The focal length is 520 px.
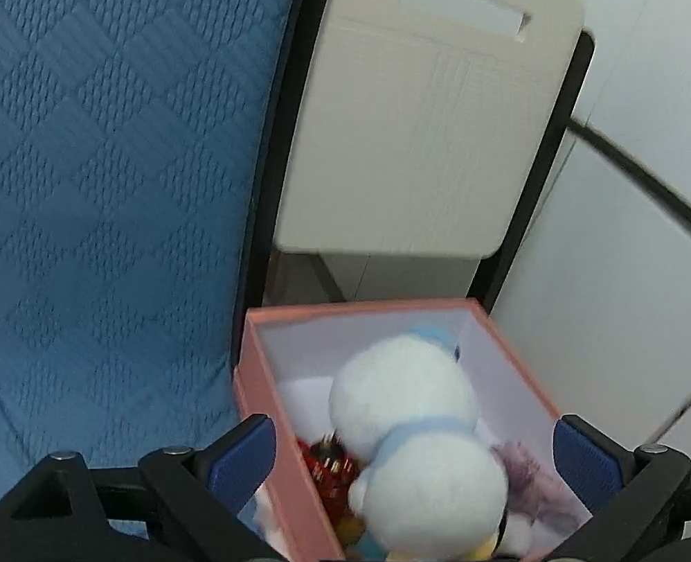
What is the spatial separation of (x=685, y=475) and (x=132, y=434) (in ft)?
1.85

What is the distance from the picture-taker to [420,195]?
577 mm

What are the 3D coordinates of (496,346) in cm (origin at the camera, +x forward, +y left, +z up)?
(61.2, -18.0, -7.8)

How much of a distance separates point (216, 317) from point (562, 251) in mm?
446

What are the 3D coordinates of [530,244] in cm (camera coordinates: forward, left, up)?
(70.9, -25.7, 5.3)

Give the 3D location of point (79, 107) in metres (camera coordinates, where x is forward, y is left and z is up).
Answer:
(0.460, 0.272, 0.173)

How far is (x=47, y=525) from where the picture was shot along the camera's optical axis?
0.07 metres

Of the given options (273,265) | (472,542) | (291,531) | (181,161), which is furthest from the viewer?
(273,265)

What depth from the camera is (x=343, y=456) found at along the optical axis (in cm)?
45.1

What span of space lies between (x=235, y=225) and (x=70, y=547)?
0.52 meters

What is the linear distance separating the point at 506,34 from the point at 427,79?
0.10 metres

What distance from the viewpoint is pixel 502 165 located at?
1.905 feet

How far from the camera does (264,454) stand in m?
0.13

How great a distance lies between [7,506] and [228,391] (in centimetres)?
56.0

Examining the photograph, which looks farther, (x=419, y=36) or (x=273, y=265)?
(x=273, y=265)

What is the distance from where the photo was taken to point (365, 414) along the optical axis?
1.416 feet

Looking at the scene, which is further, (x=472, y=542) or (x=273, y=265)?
(x=273, y=265)

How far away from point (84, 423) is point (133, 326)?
0.447 feet

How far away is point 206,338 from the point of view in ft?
2.08

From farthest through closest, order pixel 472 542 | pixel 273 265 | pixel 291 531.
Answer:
pixel 273 265
pixel 291 531
pixel 472 542

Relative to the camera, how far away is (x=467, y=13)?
484mm

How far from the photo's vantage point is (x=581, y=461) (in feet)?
0.37
